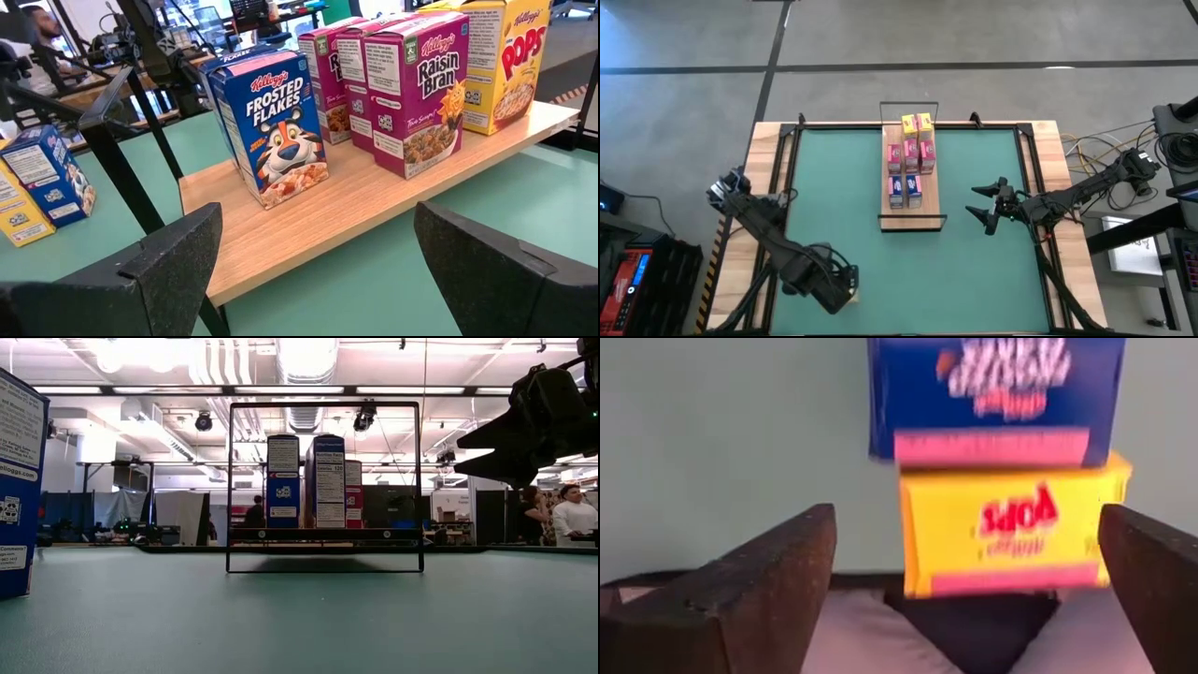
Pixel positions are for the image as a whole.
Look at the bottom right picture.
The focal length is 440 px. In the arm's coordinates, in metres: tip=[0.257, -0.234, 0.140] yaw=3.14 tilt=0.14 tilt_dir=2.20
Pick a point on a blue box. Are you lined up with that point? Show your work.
Blue box: pixel (997, 376)
Going straight down, the gripper lands at: (952, 457)
Error right in the picture ≈ 0.013 m
Error up in the picture ≈ 0.025 m
Picture right, in the arm's axes = (cos(yaw), sin(yaw)) = (cos(3.14), sin(3.14)) = (-1.000, 0.002)
Picture up, in the arm's axes = (-sin(yaw), cos(yaw)) = (-0.002, -1.000)
Move = error right × picture right + error up × picture up = 0.013 × (-1.000, 0.002) + 0.025 × (-0.002, -1.000) = (-0.013, -0.025) m
Goal = tip + move = (0.257, -0.234) + (-0.013, -0.025) = (0.244, -0.259) m
Length of the move = √((-0.013)² + (-0.025)²) = 0.028 m
Lined up (within 0.02 m)? 0.028 ≥ 0.02, so no
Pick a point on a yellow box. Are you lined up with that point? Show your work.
Yellow box: pixel (1014, 525)
Going straight down, the gripper lands at: (952, 457)
Error right in the picture ≈ 0.019 m
Error up in the picture ≈ -0.022 m
Picture right, in the arm's axes = (cos(yaw), sin(yaw)) = (cos(3.14), sin(3.14)) = (-1.000, 0.002)
Picture up, in the arm's axes = (-sin(yaw), cos(yaw)) = (-0.002, -1.000)
Move = error right × picture right + error up × picture up = 0.019 × (-1.000, 0.002) + (-0.022) × (-0.002, -1.000) = (-0.019, 0.022) m
Goal = tip + move = (0.257, -0.234) + (-0.019, 0.022) = (0.238, -0.212) m
Length of the move = √((-0.019)² + 0.022²) = 0.029 m
Lined up (within 0.02 m)? 0.029 ≥ 0.02, so no
